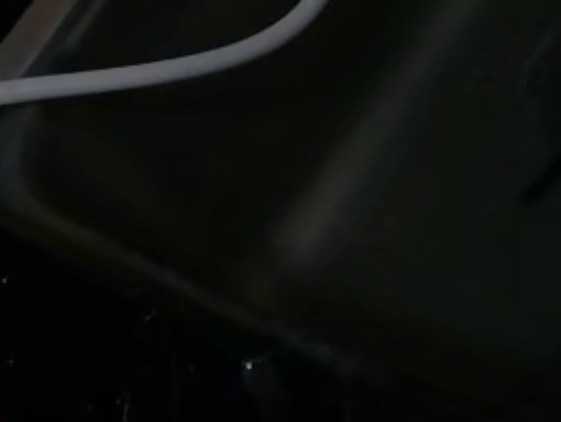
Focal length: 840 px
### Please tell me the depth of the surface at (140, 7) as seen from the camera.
0.372 metres

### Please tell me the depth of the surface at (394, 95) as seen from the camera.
0.472 metres

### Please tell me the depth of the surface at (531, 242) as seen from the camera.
0.401 metres

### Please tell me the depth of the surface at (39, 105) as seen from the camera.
0.347 metres

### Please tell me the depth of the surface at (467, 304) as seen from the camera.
0.397 metres

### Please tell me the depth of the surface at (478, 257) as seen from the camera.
0.410 metres

